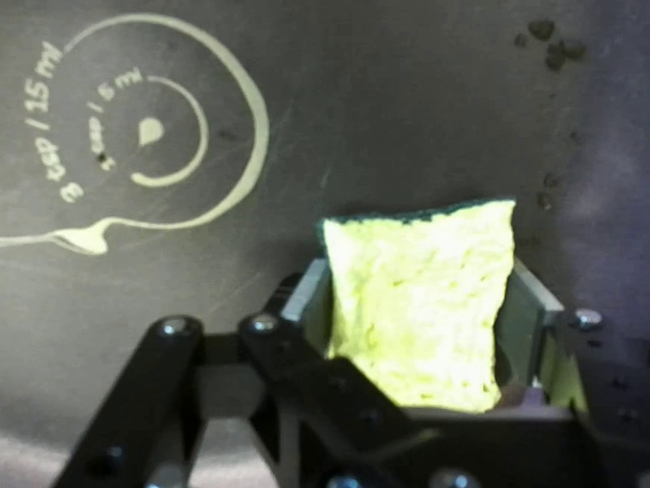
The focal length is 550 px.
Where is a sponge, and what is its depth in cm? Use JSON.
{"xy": [421, 303], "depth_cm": 14.8}
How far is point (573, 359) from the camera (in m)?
0.099
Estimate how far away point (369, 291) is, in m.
0.148
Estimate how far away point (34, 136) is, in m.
0.141
